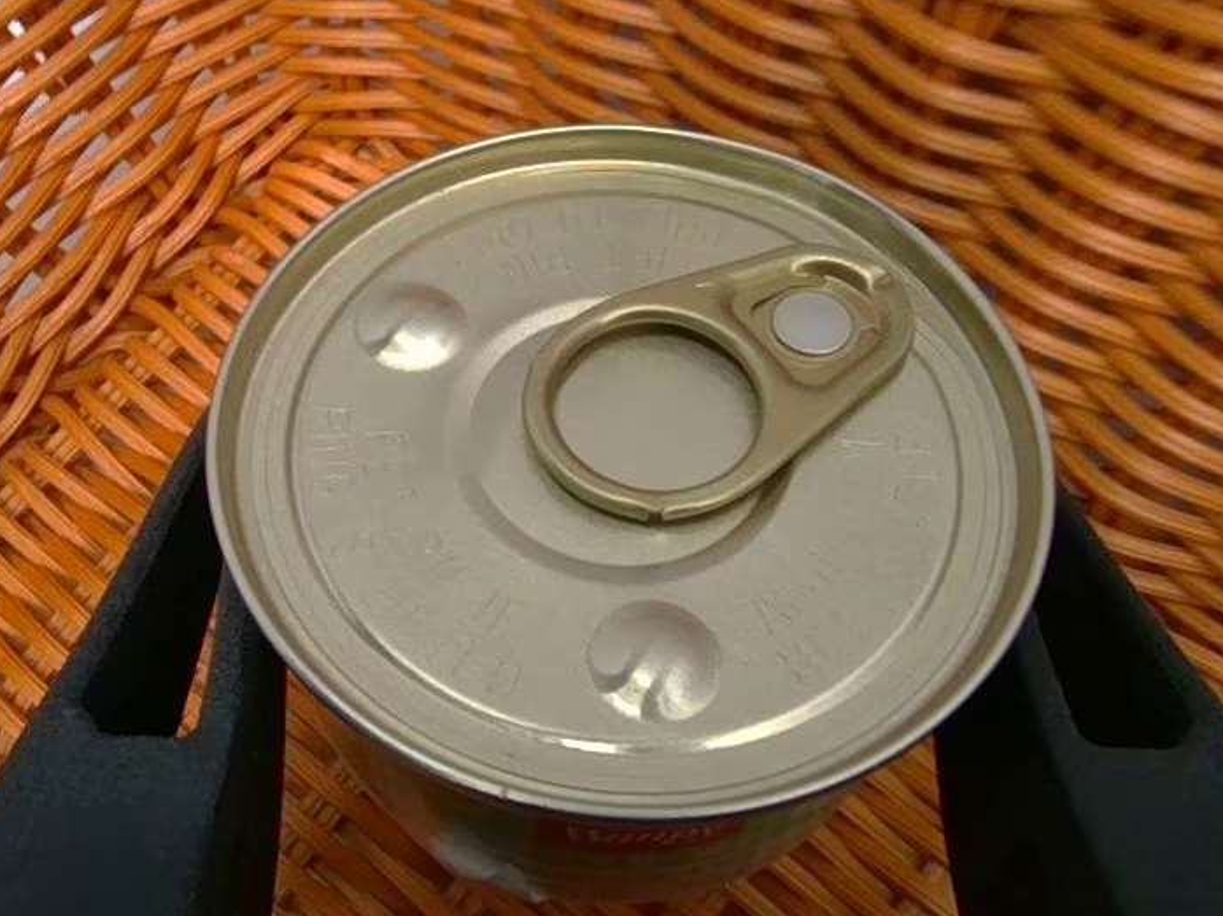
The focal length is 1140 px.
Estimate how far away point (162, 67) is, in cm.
17.7
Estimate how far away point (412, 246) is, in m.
0.103
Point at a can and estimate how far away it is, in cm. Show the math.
Pixel: (633, 435)
Edges: (315, 691), (959, 268)
Apparent size = √((959 - 315)² + (691 - 268)²) = 770 px
Actual size ≈ 6.5 cm
Distance = focal length × actual size / apparent size = 1140 × 6.5 / 770 = 9.6 cm
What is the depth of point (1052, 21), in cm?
11.9
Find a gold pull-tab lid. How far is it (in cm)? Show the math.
Pixel: (798, 309)
Edges: (532, 441), (914, 331)
Apparent size = √((914 - 532)² + (441 - 331)²) = 398 px
Actual size ≈ 3.4 cm
Distance = focal length × actual size / apparent size = 1140 × 3.4 / 398 = 9.7 cm
